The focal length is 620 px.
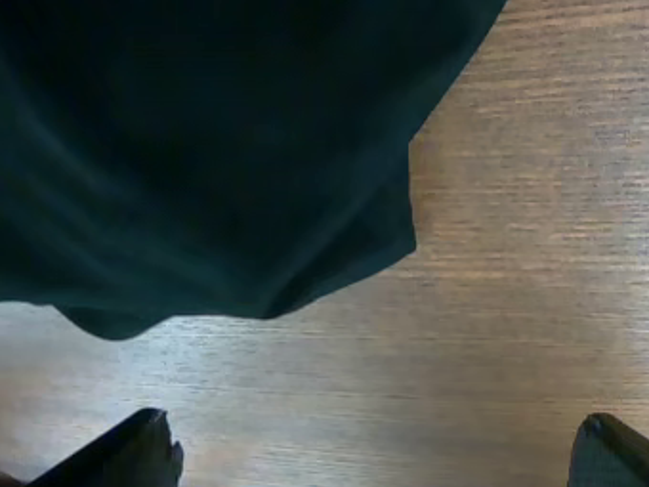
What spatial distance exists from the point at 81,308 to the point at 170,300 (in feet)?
0.131

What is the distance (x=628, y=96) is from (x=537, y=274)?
60mm

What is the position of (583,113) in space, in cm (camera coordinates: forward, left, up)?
(16.0, -7.0, 3.5)

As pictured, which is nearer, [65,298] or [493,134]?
[493,134]

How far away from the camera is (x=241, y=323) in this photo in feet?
0.802

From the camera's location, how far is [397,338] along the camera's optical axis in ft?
0.724

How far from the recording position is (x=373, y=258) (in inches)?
7.65

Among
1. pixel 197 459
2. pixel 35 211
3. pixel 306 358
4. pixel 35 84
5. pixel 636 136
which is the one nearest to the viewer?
pixel 636 136

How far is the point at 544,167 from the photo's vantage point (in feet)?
0.562

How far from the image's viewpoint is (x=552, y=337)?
19.7 centimetres

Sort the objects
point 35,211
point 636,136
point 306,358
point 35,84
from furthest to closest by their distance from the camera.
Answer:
point 306,358
point 35,211
point 35,84
point 636,136

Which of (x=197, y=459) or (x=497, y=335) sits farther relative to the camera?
(x=197, y=459)

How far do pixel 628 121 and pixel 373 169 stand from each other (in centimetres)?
6.9

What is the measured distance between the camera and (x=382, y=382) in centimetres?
23.4

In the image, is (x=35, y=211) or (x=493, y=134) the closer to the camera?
(x=493, y=134)

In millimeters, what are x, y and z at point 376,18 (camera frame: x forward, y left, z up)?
(149, -13, 55)

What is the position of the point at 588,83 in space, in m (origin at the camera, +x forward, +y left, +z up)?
(0.156, -0.070, 0.042)

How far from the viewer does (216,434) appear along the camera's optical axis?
284 mm

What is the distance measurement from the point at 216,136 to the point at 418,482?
0.163 m

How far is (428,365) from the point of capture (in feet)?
0.727

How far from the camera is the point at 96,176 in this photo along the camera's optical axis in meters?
0.190

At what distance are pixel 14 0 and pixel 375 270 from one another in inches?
5.23

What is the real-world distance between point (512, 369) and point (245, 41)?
0.449 ft
